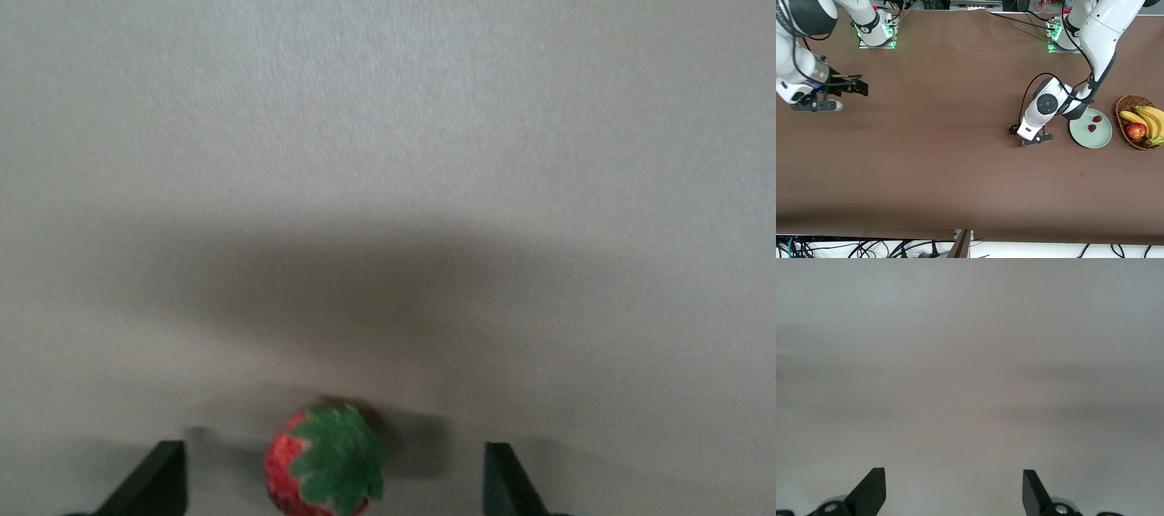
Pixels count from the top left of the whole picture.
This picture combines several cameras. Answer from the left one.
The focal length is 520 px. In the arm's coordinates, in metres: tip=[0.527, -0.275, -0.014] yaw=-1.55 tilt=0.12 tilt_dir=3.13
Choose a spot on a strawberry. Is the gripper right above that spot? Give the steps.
Strawberry: pixel (326, 466)
Where the gripper would land: (336, 454)
Gap right in the picture ≈ -0.001 m
Gap up in the picture ≈ 0.014 m (as if seen from straight overhead; perspective puts the point's pixel below the landing spot)
Picture right, in the arm's axes = (cos(yaw), sin(yaw)) = (cos(-1.55), sin(-1.55)) = (0.021, -1.000)
Picture up, in the arm's axes = (-sin(yaw), cos(yaw)) = (1.000, 0.021)
Move = gap right · picture right + gap up · picture up = -0.001 · (0.021, -1.000) + 0.014 · (1.000, 0.021) = (0.014, 0.001) m
Target = tip + move = (0.527, -0.275) + (0.014, 0.001) = (0.541, -0.274) m
Distance to move = √(0.014² + 0.001²) = 0.014 m
Lined up (within 0.02 m)? 0.014 < 0.02, so yes
